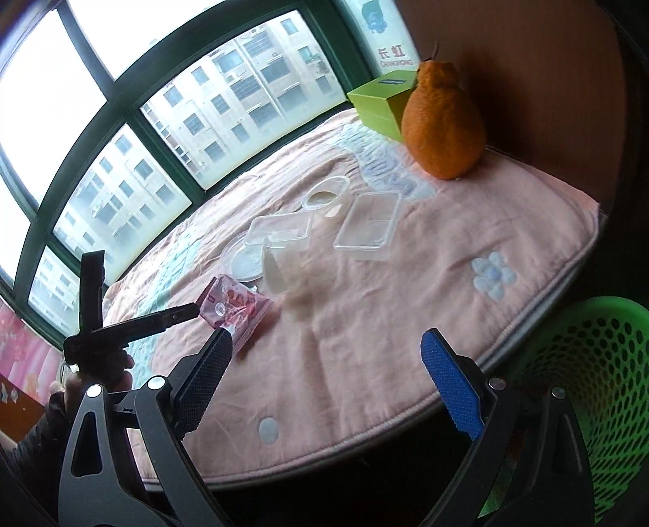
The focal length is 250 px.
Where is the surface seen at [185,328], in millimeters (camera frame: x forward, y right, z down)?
(339, -221, 104)

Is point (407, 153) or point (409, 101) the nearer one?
point (409, 101)

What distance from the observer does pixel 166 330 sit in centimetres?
36.2

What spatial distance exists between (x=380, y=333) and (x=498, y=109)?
0.975 ft

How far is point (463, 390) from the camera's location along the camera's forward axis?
69mm

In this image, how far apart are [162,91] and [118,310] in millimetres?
683

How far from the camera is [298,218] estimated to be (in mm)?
366

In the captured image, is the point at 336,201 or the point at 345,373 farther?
the point at 336,201

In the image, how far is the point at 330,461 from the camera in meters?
0.148

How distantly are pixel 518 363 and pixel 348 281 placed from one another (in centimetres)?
18.1

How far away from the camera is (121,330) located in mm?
169

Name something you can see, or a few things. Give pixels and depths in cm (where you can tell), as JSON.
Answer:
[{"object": "orange citrus fruit", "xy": [444, 118], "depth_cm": 21.1}, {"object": "lime-green box", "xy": [377, 106], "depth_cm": 36.5}, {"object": "clear round lid", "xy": [243, 260]}, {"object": "pink snack wrapper", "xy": [235, 308], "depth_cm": 28.8}, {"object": "pink cloth-covered table", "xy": [385, 324], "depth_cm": 19.9}, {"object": "green mesh basket", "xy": [588, 365]}]

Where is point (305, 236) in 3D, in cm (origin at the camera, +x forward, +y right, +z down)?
(32.5, -2.7, -3.3)

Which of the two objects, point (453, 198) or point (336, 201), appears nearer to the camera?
point (453, 198)

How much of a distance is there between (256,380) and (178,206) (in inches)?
28.68

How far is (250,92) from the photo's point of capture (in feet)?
1.964

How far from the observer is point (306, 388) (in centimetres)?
19.3

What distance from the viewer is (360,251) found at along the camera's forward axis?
269 millimetres
